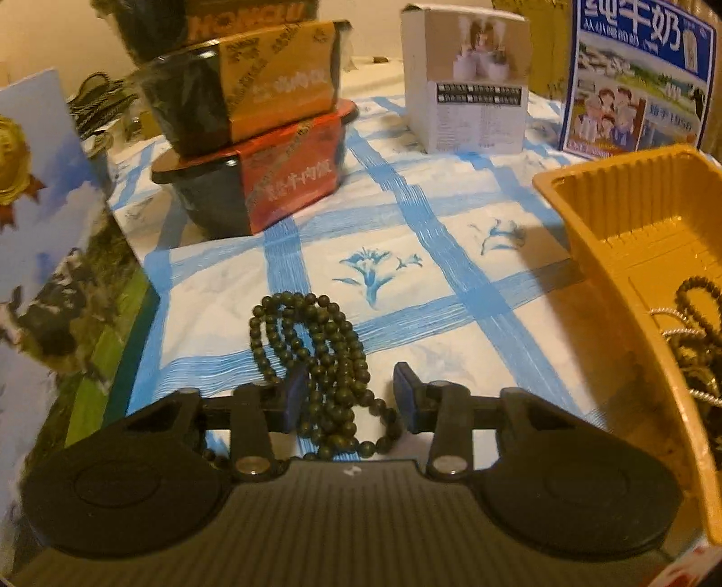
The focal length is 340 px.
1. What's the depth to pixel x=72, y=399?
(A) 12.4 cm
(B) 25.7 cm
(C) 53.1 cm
(A) 12.4 cm
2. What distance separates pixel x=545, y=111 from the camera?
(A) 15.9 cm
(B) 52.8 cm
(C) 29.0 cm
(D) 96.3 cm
(B) 52.8 cm
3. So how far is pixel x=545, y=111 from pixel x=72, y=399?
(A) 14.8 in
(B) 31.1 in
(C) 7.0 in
(B) 31.1 in
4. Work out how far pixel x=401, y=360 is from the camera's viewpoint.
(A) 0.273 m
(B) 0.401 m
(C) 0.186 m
(C) 0.186 m
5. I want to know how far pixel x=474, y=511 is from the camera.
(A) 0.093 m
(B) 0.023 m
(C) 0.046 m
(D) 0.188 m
(C) 0.046 m
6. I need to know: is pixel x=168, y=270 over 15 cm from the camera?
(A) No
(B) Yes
(B) Yes
